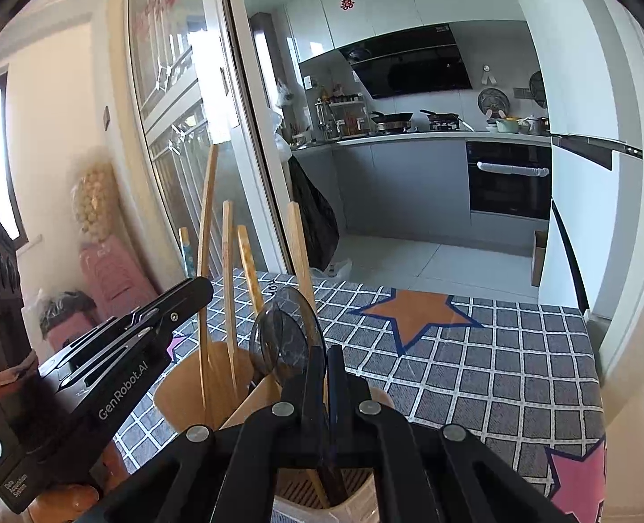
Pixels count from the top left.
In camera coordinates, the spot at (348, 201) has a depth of 2167 mm.
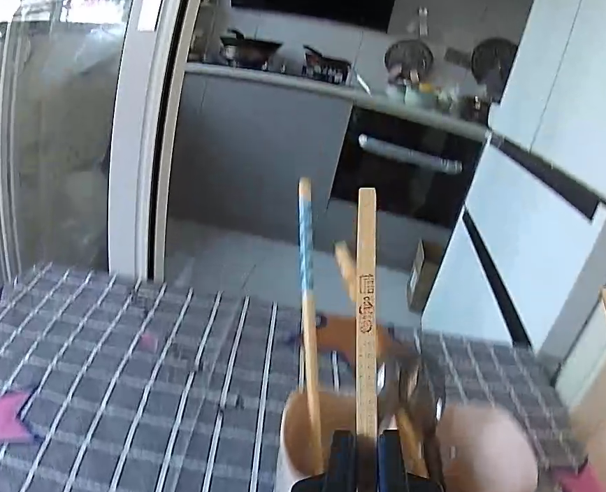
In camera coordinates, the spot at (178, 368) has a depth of 433 mm.
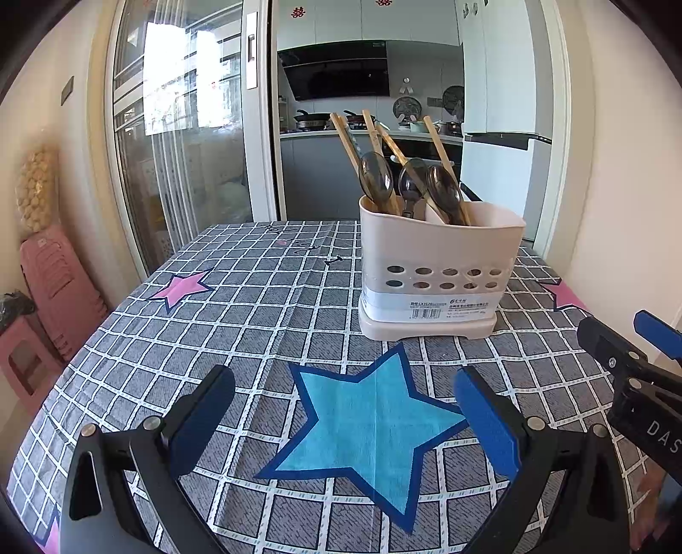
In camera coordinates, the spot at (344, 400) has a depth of 207 mm.
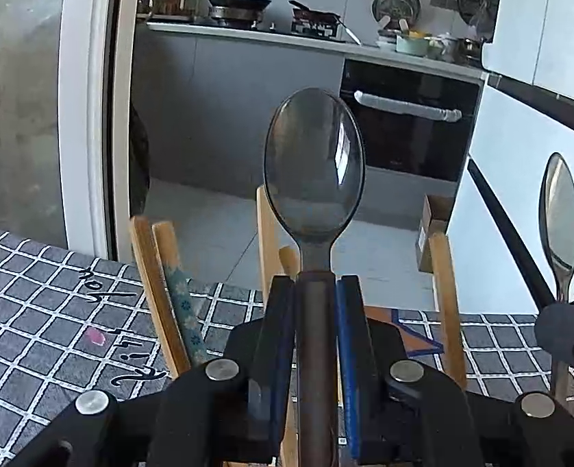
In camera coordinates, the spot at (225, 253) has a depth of 1602 mm.
